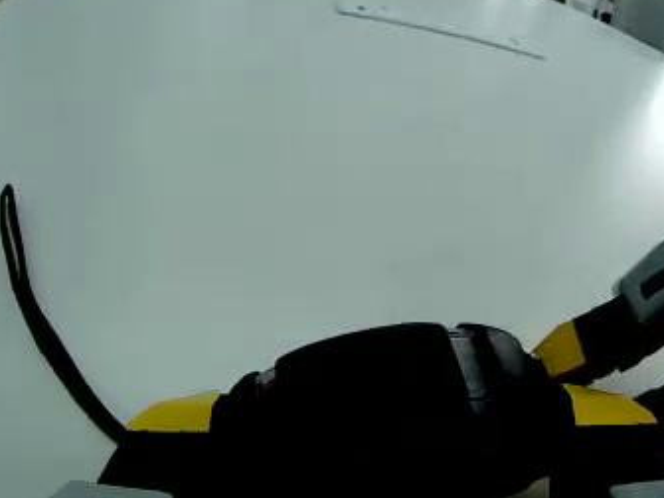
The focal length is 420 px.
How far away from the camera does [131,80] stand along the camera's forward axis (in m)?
0.257

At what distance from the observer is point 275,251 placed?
0.634 feet

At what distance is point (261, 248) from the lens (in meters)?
0.193

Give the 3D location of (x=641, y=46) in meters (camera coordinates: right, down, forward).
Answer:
(0.741, -0.482, 0.724)

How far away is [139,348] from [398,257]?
12.6cm

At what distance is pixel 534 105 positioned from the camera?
340 mm

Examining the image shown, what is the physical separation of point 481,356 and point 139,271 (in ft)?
0.486

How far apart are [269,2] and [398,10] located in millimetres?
157

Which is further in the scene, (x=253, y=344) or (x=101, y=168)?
(x=101, y=168)

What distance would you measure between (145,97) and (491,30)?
436 mm

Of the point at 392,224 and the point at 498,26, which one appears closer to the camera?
the point at 392,224

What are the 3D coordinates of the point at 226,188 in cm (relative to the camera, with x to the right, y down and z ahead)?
(-5.5, -3.0, 21.2)

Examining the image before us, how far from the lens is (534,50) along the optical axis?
1.471 ft

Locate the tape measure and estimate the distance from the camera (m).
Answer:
(396, 431), 0.072 m

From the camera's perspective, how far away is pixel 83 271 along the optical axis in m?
0.167

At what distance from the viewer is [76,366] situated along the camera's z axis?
14.0cm

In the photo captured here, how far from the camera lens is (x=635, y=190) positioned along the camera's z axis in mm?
282
